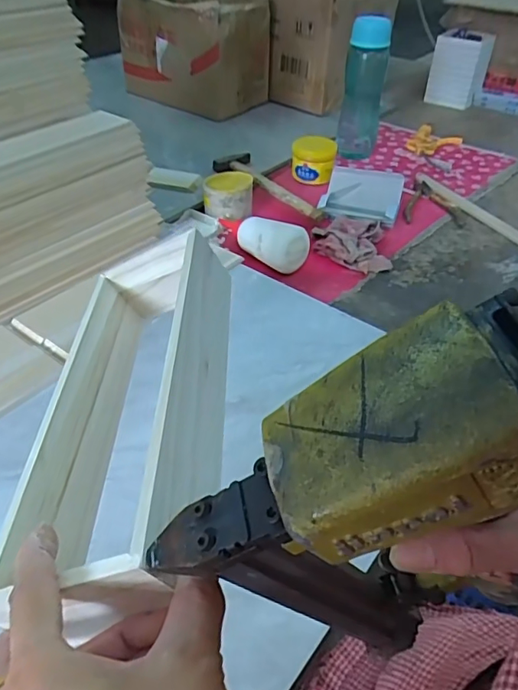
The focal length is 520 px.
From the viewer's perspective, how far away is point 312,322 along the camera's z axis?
1.989 feet

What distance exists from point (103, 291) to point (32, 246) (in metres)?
0.211

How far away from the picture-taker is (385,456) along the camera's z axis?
0.529ft

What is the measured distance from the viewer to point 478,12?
1260 mm

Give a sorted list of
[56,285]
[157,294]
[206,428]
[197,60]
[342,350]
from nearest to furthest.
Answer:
[206,428]
[157,294]
[342,350]
[56,285]
[197,60]

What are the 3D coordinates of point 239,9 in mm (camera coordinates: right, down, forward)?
(-43, -722, 1112)

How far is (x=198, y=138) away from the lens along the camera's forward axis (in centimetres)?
108.0

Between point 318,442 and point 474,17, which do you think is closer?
point 318,442

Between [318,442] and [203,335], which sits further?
[203,335]

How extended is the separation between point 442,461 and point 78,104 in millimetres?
660

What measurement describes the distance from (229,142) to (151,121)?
7.99 inches

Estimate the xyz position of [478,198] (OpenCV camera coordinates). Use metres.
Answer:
(0.384, -0.256, 0.903)

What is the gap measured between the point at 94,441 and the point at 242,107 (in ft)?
3.521

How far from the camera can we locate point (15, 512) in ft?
0.937

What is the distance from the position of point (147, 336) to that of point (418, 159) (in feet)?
2.337

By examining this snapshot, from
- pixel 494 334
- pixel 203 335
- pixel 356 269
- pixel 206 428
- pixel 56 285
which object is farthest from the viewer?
pixel 356 269

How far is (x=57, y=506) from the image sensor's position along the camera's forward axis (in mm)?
304

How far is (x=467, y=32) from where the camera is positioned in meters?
1.266

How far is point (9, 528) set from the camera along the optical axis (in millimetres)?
278

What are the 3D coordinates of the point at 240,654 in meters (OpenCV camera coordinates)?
(-0.012, 0.208, 0.348)

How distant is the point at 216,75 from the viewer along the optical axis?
1142 mm

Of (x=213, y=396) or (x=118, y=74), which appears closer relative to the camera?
(x=213, y=396)
